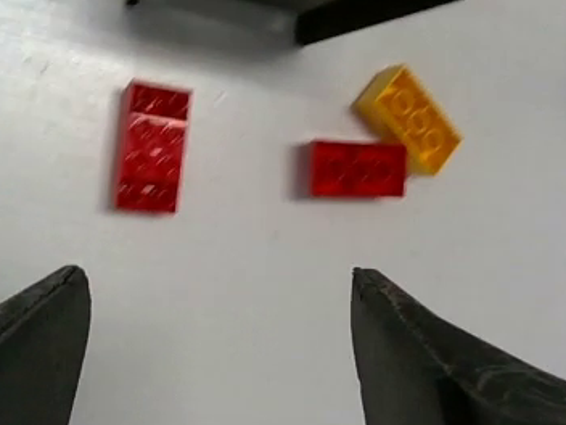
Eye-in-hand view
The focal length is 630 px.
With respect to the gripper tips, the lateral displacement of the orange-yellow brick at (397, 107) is 4 inches right.
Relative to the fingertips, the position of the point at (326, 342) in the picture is lower.
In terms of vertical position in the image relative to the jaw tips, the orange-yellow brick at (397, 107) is further up.
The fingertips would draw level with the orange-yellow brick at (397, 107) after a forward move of 8 inches.
